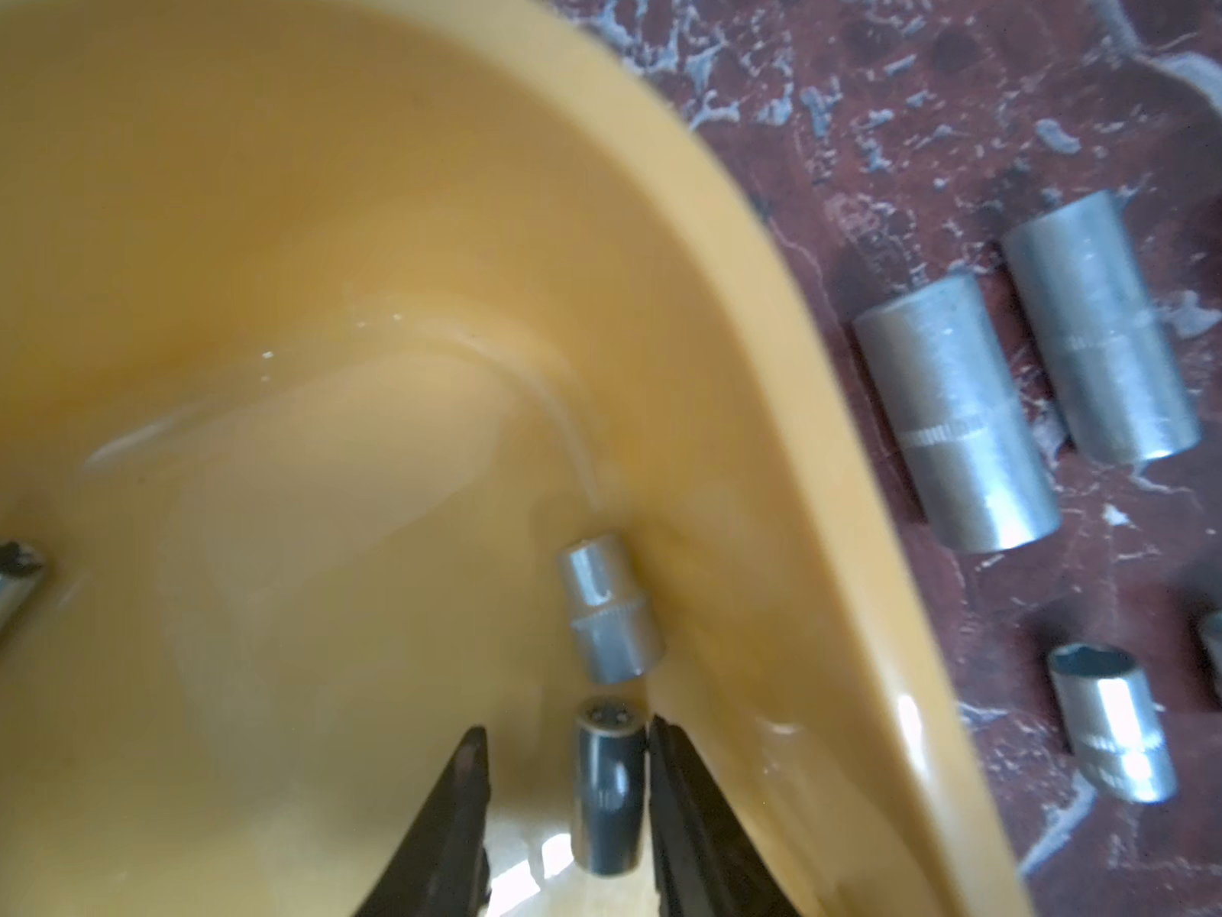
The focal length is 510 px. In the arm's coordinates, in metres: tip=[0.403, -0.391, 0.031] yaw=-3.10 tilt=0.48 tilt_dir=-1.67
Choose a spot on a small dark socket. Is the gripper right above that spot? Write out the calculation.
Small dark socket: pixel (604, 795)
Going straight down, the gripper lands at: (572, 747)
Error right in the picture: about 0.005 m
Error up in the picture: about -0.004 m
Picture right, in the arm's axes = (cos(yaw), sin(yaw)) = (cos(-3.10), sin(-3.10)) = (-0.999, -0.042)
Picture up, in the arm's axes = (-sin(yaw), cos(yaw)) = (0.042, -0.999)
Move = error right * picture right + error up * picture up = 0.005 * (-0.999, -0.042) + (-0.004) * (0.042, -0.999) = (-0.005, 0.004) m
Target = tip + move = (0.403, -0.391) + (-0.005, 0.004) = (0.398, -0.387) m
Distance to move = sqrt((-0.005)^2 + 0.004^2) = 0.006 m
Lined up (within 0.02 m)? 0.006 < 0.02, so yes
